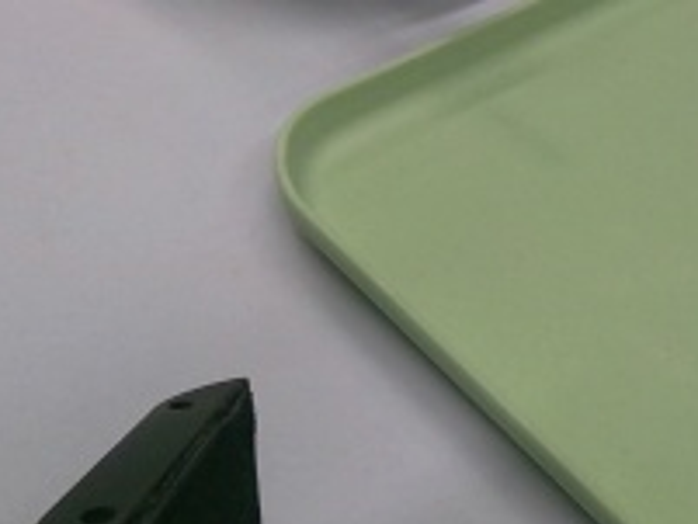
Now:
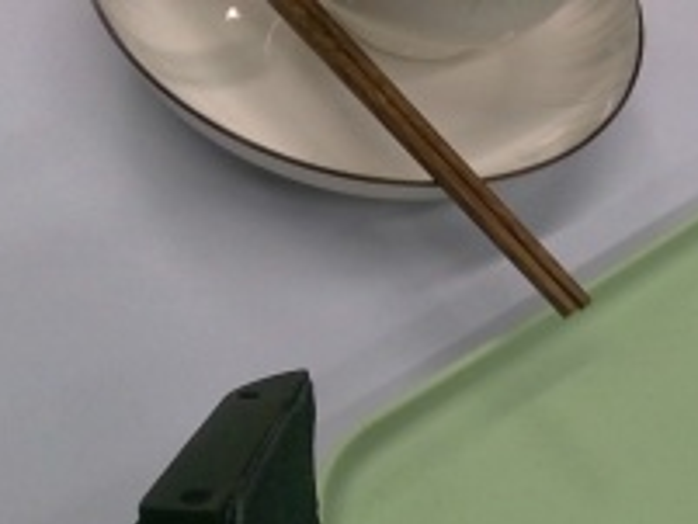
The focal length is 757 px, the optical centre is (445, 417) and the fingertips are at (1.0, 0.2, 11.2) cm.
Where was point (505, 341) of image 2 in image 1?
[453, 40]
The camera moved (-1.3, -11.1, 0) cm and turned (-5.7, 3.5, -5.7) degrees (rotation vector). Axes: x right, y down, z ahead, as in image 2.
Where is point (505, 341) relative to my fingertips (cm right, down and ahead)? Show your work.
In image 1: (453, 40)
Lens distortion: small
Corrected for the turn = (453, 40) rotated by (5.7, -3.5, 5.7) degrees = (449, -58)
Parallax in y = -58 - 341 = -399 px
Pixels from centre = -58 - 417 = -475 px
Depth = (focal length * move down - pixels from centre * move ahead) / parallax = (757 * (-11.1) - (-475) * 0) / (-399) = (-8402.7 - 0) / (-399) = -8402.7 / (-399) = 21.1 cm
Right of the camera = (x - centre x) * depth / focal length = (505 - 445) * 21.1 / 757 = 1.7 cm
Down from the camera = (y - centre y) * depth / focal length = (341 - 417) * 21.1 / 757 = -2.1 cm
Offset = (right, down, depth) - fingertips = (1.7, -2.1, 21.1) - (1.0, 0.2, 11.2) = (0.7, -2.3, 9.9) cm
Between the fingers? no
